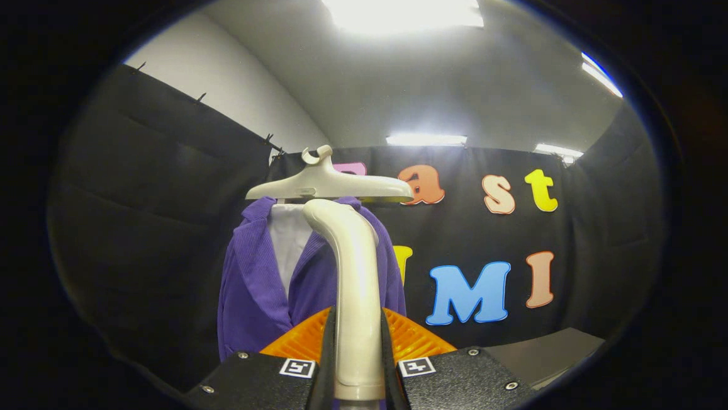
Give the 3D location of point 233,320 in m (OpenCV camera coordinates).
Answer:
(-0.258, 0.258, 0.284)

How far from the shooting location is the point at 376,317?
0.349 ft

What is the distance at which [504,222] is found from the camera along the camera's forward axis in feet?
2.548

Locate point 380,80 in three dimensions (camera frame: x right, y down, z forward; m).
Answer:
(0.198, -1.624, 1.941)

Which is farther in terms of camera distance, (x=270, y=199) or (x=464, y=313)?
(x=464, y=313)

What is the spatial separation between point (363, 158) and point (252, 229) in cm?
86.9

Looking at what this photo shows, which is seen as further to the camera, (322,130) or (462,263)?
(322,130)

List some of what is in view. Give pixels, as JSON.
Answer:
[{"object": "hanger", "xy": [330, 184]}]

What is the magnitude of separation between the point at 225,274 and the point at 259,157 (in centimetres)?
103.4

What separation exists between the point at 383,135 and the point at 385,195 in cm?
299.3

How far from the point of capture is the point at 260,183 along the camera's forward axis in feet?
3.634

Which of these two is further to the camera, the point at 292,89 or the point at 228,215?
the point at 292,89

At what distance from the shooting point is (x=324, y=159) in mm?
448

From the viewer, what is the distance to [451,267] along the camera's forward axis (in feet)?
2.480

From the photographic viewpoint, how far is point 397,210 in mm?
941

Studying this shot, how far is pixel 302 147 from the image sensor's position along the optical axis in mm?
2409

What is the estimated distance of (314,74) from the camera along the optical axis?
6.009 ft

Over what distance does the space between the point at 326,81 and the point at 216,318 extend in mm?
2632
